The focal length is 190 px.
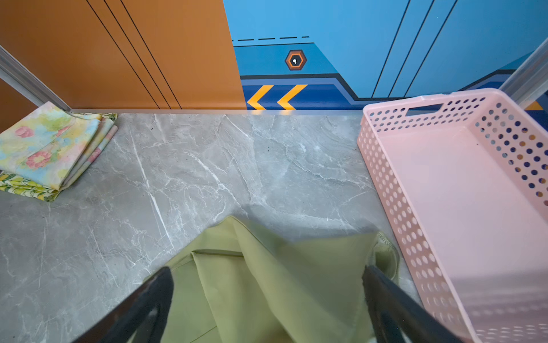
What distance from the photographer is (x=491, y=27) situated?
13.60 inches

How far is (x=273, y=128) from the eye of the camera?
47.8 centimetres

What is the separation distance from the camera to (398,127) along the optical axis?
0.406 meters

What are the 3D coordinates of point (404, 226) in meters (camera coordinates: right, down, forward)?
(0.203, 0.081, 0.284)

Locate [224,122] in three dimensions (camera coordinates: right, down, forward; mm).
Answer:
(-116, -112, 507)

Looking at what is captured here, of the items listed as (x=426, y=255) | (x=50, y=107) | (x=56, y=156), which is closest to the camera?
(x=426, y=255)

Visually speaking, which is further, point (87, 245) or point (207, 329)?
point (87, 245)

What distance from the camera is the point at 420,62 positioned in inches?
15.93

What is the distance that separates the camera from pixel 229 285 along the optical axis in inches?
11.77

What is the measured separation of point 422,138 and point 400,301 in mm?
456

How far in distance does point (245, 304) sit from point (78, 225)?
38.0cm

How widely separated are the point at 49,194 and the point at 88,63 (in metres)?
0.317

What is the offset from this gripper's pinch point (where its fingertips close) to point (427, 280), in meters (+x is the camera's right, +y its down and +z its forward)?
(0.203, 0.084, 0.150)

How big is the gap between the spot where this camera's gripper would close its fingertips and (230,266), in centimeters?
24.9

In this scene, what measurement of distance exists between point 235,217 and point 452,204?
38.8cm

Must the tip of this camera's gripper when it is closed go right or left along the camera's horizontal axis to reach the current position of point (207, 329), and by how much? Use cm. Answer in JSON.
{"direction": "left", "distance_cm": 8.9}

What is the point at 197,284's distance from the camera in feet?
1.023

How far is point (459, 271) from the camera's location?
28.5 centimetres

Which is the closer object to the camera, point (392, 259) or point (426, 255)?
point (426, 255)

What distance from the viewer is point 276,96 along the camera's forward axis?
513 mm

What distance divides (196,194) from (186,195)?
2.1 centimetres

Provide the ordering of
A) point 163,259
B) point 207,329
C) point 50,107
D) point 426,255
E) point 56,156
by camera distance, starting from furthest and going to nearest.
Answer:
1. point 50,107
2. point 56,156
3. point 163,259
4. point 207,329
5. point 426,255

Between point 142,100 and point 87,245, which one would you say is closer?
point 87,245

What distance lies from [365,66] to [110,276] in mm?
632

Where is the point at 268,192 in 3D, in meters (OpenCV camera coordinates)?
(0.000, 0.046, 0.390)

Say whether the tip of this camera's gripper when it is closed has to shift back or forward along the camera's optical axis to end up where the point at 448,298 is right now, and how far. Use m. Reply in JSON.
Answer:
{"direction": "forward", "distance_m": 0.118}

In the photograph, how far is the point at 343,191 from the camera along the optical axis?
37.4 cm
